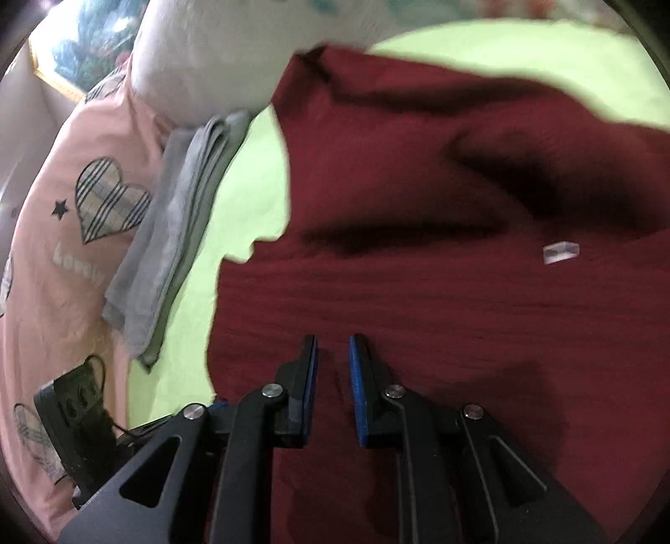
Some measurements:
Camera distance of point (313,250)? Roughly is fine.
17 centimetres.

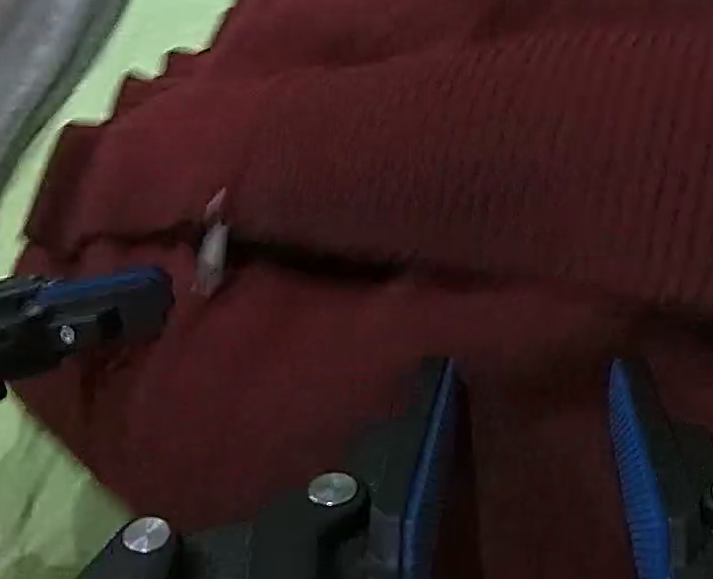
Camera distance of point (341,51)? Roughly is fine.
21 centimetres.

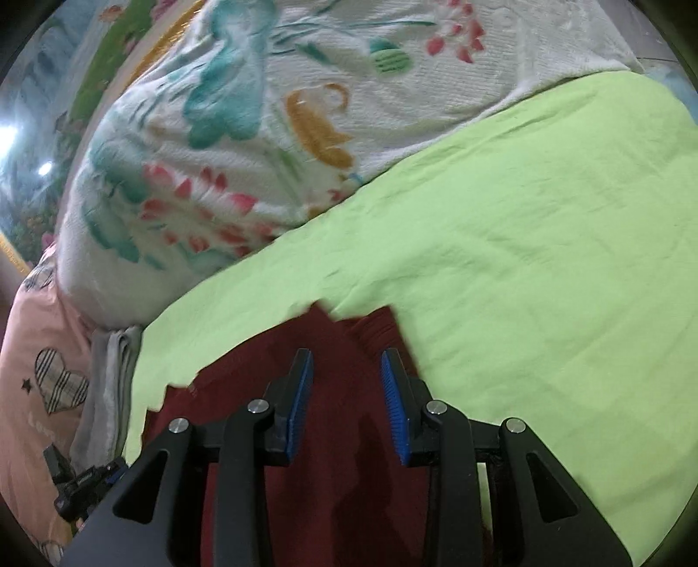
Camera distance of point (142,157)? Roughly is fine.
28 centimetres.

